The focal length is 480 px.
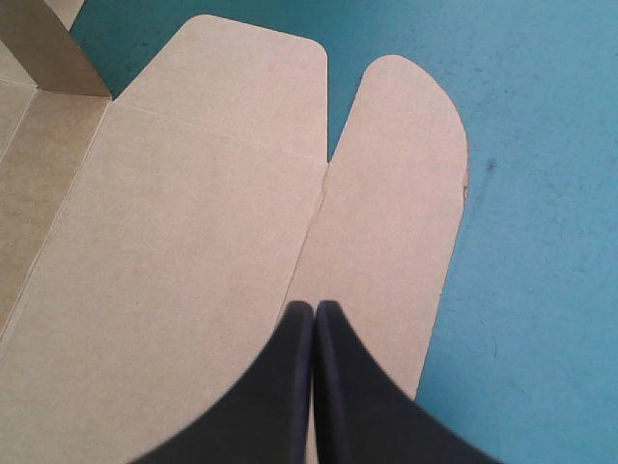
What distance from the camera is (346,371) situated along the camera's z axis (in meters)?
0.085

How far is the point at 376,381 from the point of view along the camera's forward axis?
0.083 metres

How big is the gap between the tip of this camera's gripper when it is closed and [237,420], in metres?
0.054

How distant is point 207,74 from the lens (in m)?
0.396

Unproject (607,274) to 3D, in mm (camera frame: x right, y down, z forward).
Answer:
(184, 40, 296)

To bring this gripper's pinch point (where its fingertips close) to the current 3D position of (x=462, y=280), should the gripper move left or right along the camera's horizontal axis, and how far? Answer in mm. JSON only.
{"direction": "right", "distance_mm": 99}

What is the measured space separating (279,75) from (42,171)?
8.04 inches

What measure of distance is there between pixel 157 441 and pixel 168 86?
0.267m

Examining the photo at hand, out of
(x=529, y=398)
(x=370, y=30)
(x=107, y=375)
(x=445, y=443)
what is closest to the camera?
(x=445, y=443)

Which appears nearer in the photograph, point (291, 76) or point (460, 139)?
point (460, 139)

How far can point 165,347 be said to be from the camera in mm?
329

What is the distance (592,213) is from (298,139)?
0.671 ft

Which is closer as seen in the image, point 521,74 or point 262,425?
point 262,425

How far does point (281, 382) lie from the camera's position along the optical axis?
81 mm

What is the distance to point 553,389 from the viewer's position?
0.283 metres

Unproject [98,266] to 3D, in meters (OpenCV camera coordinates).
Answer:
(-0.155, 0.042, 0.355)

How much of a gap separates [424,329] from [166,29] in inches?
12.81

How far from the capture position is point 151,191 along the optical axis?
1.211 feet

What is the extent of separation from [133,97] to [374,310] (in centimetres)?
26.2

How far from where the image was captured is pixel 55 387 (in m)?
0.331

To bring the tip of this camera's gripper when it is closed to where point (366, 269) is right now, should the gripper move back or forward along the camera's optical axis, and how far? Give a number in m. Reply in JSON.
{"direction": "forward", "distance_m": 0.202}

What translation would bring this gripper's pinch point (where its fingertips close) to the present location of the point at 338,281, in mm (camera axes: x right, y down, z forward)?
(19, 17, 203)

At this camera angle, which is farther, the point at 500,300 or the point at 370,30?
the point at 370,30

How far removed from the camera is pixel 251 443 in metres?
0.063

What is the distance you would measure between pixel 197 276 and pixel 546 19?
1.037 feet

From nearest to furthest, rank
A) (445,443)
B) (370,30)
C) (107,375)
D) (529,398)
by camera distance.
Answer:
(445,443), (529,398), (107,375), (370,30)

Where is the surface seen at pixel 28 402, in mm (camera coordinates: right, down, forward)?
(-192, 133, 330)
